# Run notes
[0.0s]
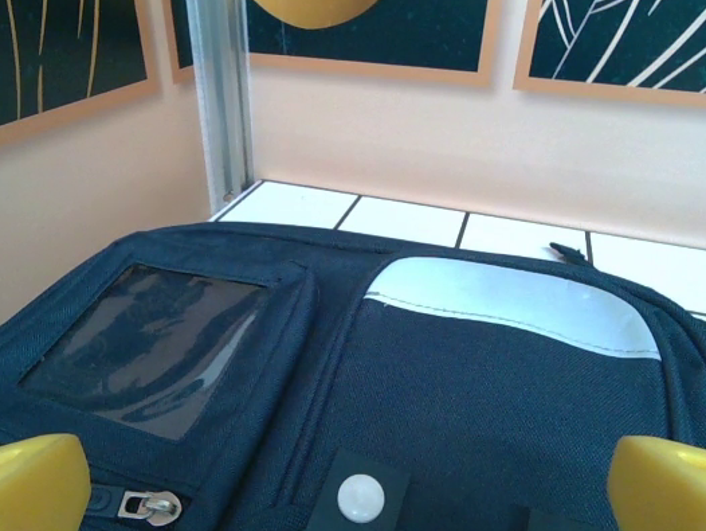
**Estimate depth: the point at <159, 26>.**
about 0.424 meters

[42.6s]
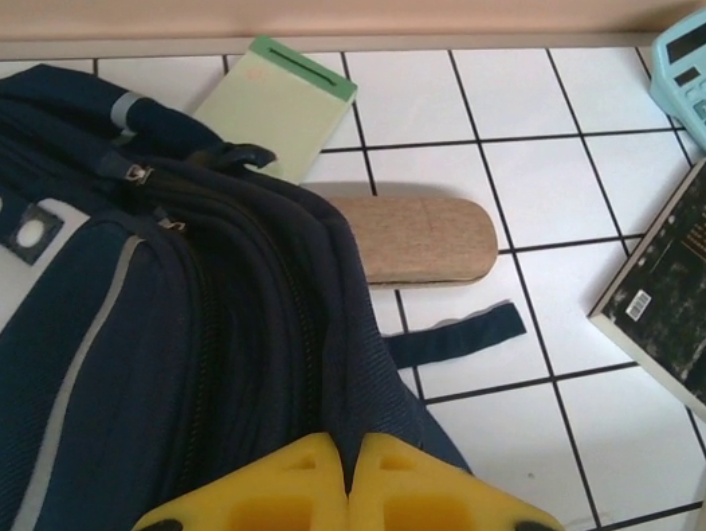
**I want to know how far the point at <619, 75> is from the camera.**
about 0.507 meters

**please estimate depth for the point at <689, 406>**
about 0.391 meters

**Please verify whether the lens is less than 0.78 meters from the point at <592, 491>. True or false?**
true

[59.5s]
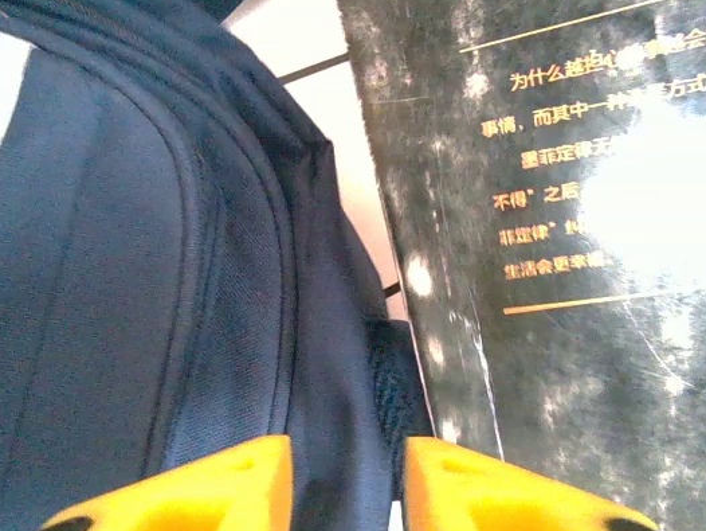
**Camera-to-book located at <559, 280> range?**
about 0.120 meters

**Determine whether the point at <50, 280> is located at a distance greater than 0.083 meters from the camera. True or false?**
true

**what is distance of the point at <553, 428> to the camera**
about 0.122 meters

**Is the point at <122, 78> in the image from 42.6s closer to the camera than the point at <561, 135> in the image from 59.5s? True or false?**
false

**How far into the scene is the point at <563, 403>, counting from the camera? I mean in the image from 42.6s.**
about 0.375 meters

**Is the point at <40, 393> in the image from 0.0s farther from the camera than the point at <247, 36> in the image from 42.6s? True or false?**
false

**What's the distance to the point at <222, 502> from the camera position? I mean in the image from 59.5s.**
about 0.071 meters

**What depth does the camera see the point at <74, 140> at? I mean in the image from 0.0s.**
about 0.353 meters

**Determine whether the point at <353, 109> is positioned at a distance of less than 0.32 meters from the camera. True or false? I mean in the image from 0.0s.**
false

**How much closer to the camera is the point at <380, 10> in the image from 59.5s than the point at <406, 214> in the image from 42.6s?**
0.255 meters

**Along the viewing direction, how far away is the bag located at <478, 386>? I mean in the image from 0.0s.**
about 0.192 meters

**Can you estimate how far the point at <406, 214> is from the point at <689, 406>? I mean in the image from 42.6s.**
about 0.253 meters

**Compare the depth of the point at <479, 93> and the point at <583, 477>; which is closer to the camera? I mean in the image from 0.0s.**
the point at <583, 477>

